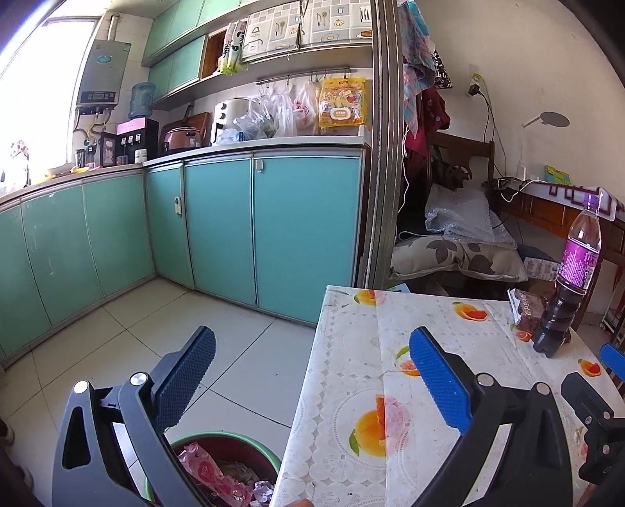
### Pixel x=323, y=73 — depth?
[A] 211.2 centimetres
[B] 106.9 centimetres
[B]

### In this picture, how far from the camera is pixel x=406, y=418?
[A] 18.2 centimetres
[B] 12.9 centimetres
[A]

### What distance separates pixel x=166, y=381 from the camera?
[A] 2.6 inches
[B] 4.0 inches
[A]

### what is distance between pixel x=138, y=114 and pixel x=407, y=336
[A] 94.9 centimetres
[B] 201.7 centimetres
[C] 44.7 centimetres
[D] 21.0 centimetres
[B]

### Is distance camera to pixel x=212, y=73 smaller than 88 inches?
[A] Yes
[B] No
[A]

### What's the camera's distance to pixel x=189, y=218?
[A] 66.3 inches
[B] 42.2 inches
[B]

